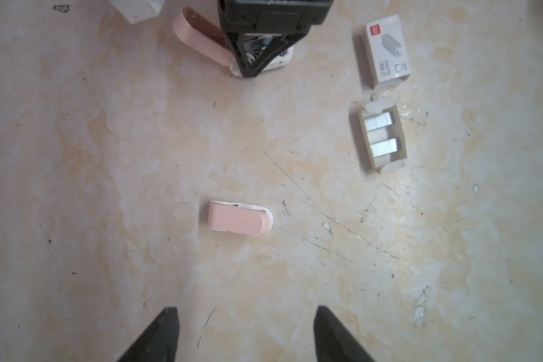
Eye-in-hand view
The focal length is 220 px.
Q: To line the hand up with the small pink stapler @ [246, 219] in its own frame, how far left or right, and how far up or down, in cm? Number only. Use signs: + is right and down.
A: [0.3, 2.1]
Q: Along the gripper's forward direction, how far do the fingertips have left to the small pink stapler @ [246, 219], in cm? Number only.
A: 10.7
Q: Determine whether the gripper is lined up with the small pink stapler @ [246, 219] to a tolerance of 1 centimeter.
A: No.
